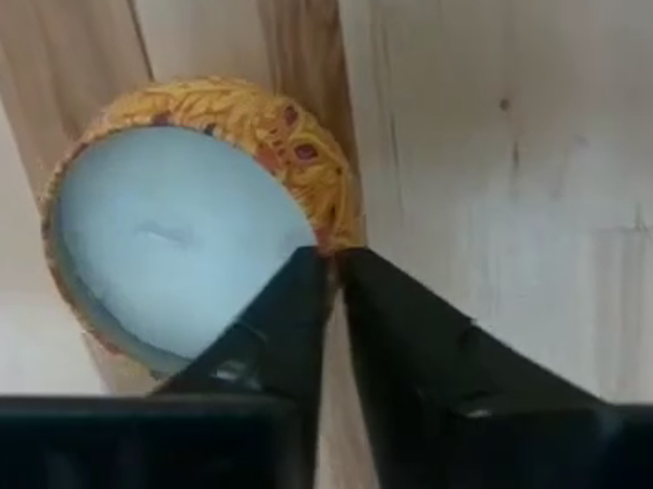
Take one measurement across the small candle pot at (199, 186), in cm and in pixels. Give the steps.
Actual span ≈ 6.5 cm
Edge pixels: (63, 293), (313, 118)
Span in the image = sqrt((313 - 63)^2 + (293 - 118)^2) = 305 px
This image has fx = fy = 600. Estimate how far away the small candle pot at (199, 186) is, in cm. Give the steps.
Depth = focal length * actual span / span in the image = 600 * 6.5 / 305 = 12.8 cm
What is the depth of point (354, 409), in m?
0.163
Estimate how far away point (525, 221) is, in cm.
12.8
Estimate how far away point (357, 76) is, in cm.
12.5
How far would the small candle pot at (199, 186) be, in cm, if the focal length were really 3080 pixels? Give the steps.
Depth = focal length * actual span / span in the image = 3080 * 6.5 / 305 = 65.6 cm
